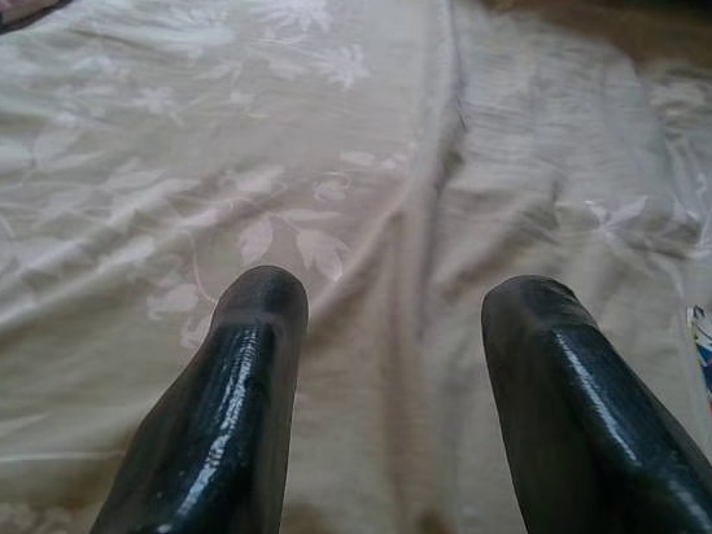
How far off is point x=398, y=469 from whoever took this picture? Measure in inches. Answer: Approx. 10.1 in
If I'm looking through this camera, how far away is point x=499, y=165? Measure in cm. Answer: Approx. 41.0 cm
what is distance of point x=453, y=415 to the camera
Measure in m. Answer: Approx. 0.277 m
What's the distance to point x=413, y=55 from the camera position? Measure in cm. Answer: Approx. 48.7 cm
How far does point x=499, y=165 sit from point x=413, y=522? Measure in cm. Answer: Approx. 27.3 cm
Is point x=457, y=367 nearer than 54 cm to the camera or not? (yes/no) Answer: Yes
